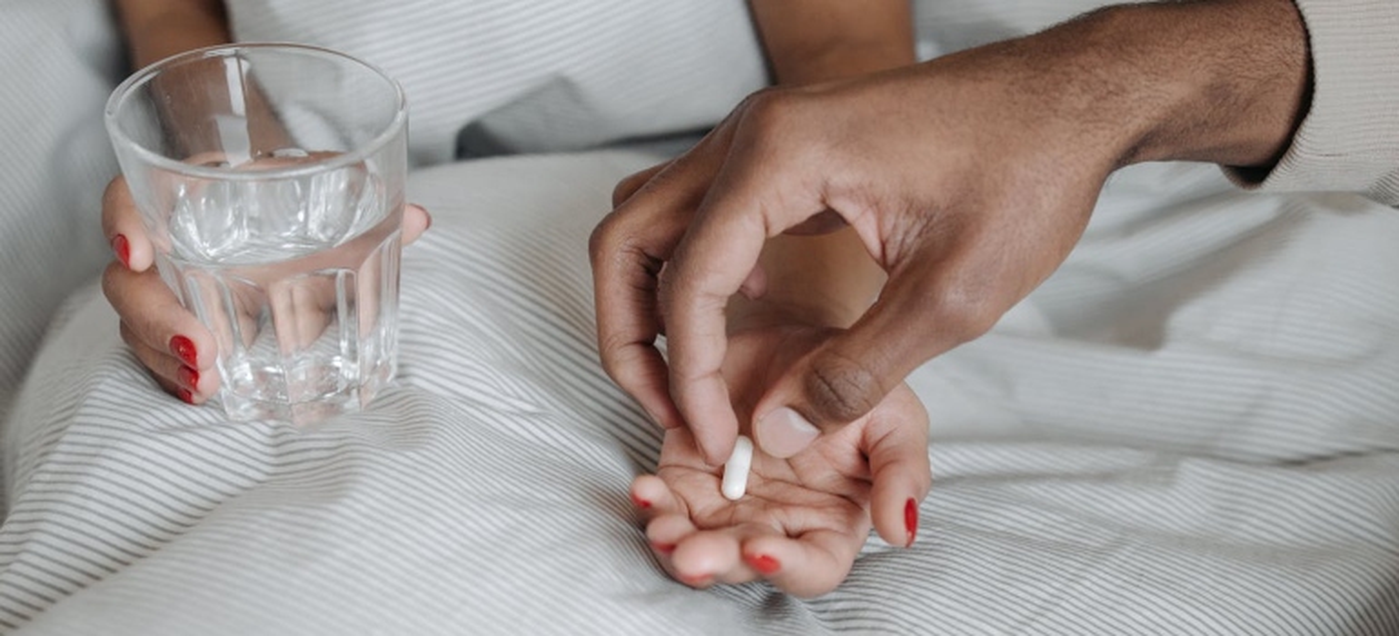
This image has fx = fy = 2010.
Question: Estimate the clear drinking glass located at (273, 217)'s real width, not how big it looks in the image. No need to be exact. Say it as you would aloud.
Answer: three inches

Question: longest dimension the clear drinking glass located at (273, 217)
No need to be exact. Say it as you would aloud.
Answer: four inches

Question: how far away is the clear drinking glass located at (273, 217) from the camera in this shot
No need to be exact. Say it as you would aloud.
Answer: twenty-one inches

